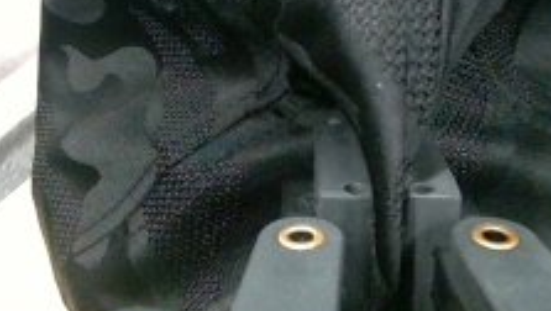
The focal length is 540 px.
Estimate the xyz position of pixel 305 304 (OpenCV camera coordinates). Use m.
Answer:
(0.004, 0.017, 0.062)

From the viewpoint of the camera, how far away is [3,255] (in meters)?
0.542

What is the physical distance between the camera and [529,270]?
0.213 feet

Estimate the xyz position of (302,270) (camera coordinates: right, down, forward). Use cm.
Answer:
(0.4, 1.4, 6.8)

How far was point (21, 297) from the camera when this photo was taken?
510mm

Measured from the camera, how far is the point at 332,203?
8.2 centimetres

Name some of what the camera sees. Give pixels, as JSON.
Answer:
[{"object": "black cap", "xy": [369, 48]}]

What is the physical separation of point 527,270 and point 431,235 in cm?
1.8

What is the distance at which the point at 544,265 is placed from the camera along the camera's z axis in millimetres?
66

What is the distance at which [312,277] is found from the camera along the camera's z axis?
0.066 meters

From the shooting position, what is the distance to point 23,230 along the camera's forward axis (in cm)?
55.7

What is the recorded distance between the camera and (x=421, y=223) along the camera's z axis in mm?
81
